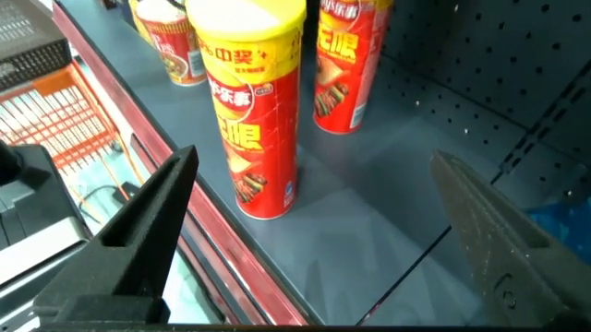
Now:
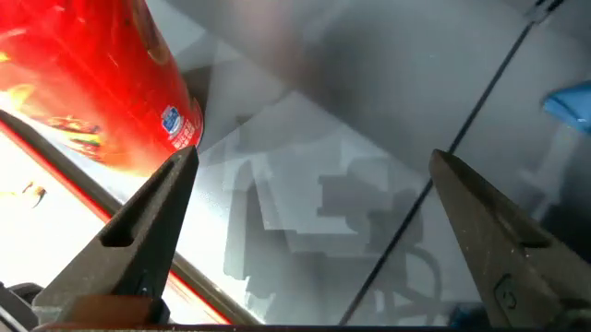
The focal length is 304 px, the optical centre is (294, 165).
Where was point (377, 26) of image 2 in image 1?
[402, 160]
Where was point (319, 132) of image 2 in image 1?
[361, 212]
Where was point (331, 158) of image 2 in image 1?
[365, 227]
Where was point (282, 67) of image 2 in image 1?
[343, 174]
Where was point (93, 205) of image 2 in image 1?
[230, 228]
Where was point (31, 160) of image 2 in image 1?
[202, 200]
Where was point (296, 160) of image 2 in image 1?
[345, 225]
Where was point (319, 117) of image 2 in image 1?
[362, 204]
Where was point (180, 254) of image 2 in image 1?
[271, 264]
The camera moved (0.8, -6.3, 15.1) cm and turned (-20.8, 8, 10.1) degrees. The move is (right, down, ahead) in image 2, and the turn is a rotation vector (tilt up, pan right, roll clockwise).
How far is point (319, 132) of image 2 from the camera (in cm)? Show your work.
Match in image 1: (361, 212)
Lens distortion: small
Without the rotation = (361, 212) rotated by (20.8, -8, -10.1) degrees = (315, 92)
Disparity in y = 92 - 132 = -40 px
Pixels from centre = 92 - 165 = -73 px
Depth = (focal length × move down - pixels from centre × move ahead) / disparity = (304 × (-6.3) - (-73) × 15.1) / (-40) = (-1915.2 - (-1102.3)) / (-40) = -812.9 / (-40) = 20.3 cm
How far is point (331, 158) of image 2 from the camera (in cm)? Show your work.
Match in image 1: (365, 227)
Lens distortion: small
Without the rotation = (365, 227) rotated by (20.8, -8, -10.1) degrees = (321, 106)
Disparity in y = 106 - 158 = -52 px
Pixels from centre = 106 - 165 = -59 px
Depth = (focal length × move down - pixels from centre × move ahead) / disparity = (304 × (-6.3) - (-59) × 15.1) / (-52) = (-1915.2 - (-890.9)) / (-52) = -1024.3 / (-52) = 19.7 cm
